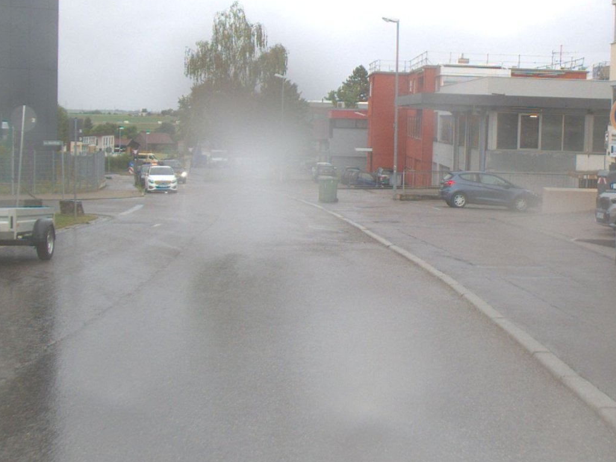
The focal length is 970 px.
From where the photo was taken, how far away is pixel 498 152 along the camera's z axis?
52612 millimetres

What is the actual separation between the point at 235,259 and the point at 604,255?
259 inches

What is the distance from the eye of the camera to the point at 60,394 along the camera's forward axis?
7.04 m

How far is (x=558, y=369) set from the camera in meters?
7.48

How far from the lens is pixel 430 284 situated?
43.4ft

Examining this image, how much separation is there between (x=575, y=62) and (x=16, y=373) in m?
71.1

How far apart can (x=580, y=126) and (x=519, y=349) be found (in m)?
46.3

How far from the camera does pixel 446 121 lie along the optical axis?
225ft

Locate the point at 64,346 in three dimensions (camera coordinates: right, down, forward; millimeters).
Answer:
(-2167, 972, 8910)

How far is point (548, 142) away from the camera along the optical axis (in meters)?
52.7

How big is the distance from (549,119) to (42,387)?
4836 cm

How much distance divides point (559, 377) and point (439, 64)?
2675 inches

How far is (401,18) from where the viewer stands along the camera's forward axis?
148 feet

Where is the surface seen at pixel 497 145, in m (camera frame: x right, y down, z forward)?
(10.41, -4.47, 52.75)

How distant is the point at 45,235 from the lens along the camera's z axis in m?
17.3

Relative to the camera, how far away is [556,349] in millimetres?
8283

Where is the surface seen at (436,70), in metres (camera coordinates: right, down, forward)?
(9.86, -11.78, 73.80)
